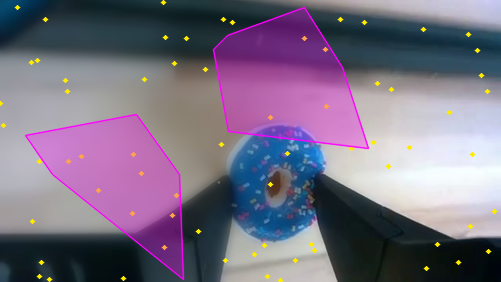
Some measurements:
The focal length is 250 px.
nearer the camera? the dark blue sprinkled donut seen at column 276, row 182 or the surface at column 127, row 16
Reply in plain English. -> The surface at column 127, row 16, by the look of it.
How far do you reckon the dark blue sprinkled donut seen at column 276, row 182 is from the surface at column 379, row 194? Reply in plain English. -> Best guess: 6.7 centimetres.
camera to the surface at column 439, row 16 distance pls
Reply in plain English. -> Roughly 12.3 centimetres.
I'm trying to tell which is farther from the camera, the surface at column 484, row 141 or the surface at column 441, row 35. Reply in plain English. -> Looks like the surface at column 484, row 141.
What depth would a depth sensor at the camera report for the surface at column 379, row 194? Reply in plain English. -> Maybe 13.6 centimetres.
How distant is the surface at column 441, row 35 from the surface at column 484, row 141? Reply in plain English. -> 8.3 centimetres
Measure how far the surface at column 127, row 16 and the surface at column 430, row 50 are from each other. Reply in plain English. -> Roughly 12.1 centimetres.
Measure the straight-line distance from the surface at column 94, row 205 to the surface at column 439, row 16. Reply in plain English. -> Looks like 18.0 centimetres.
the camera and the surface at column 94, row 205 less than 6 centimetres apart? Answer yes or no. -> no
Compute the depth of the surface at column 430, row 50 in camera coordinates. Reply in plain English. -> Approximately 10.9 centimetres.
